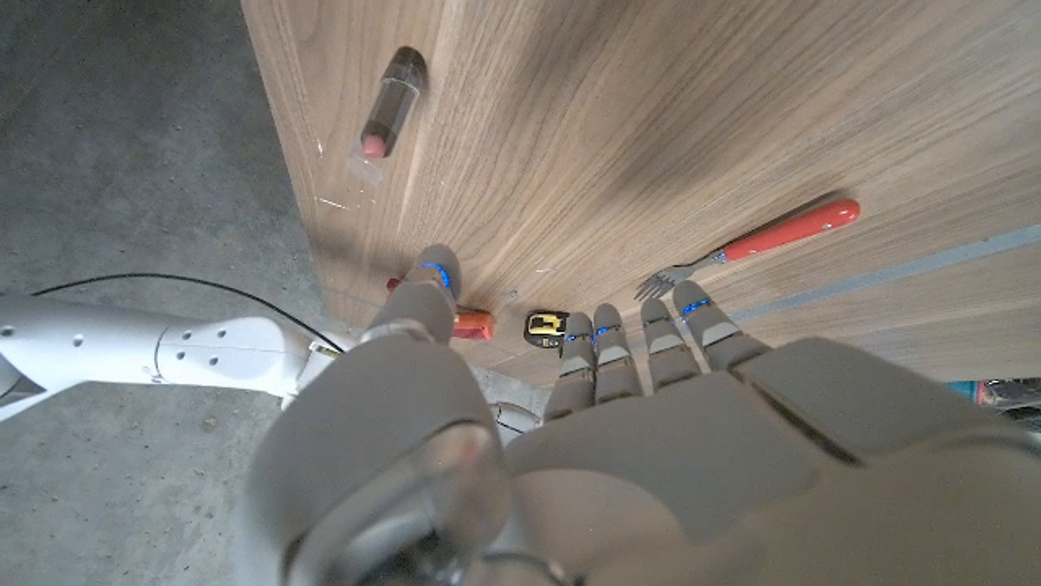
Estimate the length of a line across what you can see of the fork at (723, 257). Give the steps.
Actual size ≈ 18.0 cm
Opposite edges: (638, 290), (857, 206)
Size in pixels = √((857 - 638)² + (290 - 206)²) = 235 px
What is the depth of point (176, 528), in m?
0.646
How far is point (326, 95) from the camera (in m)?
0.248
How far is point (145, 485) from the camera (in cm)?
64.2
